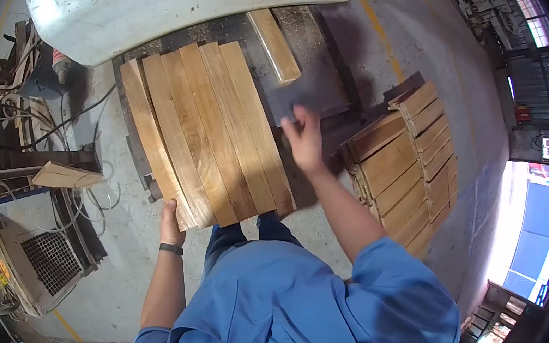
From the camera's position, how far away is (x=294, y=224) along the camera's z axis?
60.86 inches

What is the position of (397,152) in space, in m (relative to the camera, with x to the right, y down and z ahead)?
(0.842, -0.123, 1.302)

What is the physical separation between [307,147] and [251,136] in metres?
0.144

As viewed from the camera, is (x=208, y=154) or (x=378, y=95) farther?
(x=378, y=95)

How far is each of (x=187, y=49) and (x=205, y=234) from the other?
1254 millimetres

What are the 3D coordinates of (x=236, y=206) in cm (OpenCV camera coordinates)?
(-9.4, 8.7, 53.1)

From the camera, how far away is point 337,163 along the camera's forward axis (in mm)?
1432

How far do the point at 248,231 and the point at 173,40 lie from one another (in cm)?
122.5

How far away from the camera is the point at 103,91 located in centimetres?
111.7

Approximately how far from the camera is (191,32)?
49.8 cm

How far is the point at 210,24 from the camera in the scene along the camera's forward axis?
0.510 meters

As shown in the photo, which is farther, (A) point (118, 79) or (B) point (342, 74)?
(B) point (342, 74)

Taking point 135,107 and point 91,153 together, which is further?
point 91,153

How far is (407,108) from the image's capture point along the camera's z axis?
1247 mm

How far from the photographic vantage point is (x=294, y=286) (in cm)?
31.0

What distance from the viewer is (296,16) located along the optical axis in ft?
1.885

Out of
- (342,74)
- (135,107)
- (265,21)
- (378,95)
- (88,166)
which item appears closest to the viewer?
(135,107)

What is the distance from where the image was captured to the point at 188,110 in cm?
47.4

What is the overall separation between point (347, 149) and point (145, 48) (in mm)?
1209

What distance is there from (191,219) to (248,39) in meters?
0.524

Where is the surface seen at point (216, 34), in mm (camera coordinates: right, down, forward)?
(-158, -396, 517)

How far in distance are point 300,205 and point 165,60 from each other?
1.341 metres

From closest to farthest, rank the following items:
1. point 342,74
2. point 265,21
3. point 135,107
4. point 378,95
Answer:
point 135,107
point 265,21
point 342,74
point 378,95
